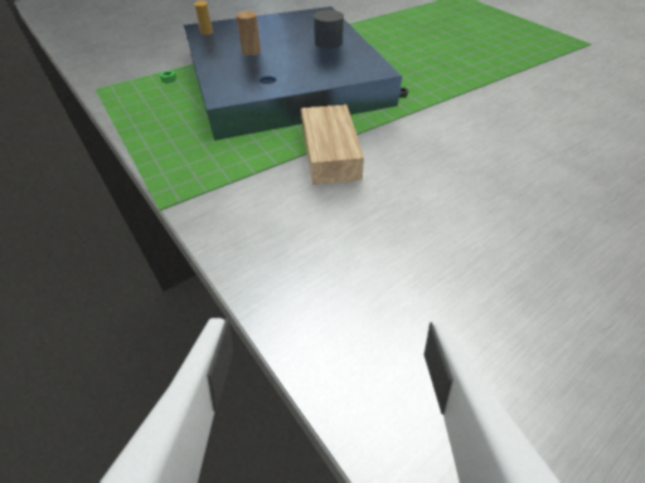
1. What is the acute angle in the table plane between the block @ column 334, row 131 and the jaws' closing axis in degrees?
81
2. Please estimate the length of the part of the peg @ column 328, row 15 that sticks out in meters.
0.029
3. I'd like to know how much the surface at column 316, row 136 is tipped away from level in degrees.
0
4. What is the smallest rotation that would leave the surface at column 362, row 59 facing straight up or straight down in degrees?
0
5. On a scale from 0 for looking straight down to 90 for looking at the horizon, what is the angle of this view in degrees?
41
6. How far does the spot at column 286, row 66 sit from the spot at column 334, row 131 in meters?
0.122
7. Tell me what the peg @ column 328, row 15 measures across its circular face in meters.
0.034
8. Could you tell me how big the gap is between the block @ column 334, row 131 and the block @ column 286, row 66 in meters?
0.011
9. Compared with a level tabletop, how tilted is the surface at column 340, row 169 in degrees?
90
